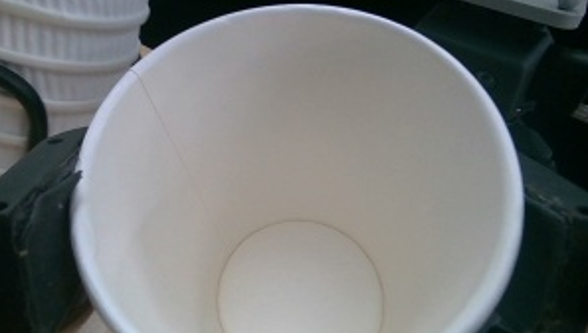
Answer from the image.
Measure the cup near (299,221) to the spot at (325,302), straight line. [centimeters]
2.6 cm.
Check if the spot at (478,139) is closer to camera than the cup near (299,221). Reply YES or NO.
YES.
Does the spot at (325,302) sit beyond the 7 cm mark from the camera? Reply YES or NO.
YES.
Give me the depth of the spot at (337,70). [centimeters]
10.0 cm.
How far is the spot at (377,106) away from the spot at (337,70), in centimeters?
1.2 cm.
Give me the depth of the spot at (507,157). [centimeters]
7.8 cm.
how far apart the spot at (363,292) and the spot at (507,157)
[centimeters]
5.9 cm.
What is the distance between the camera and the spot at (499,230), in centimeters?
7.4 cm.
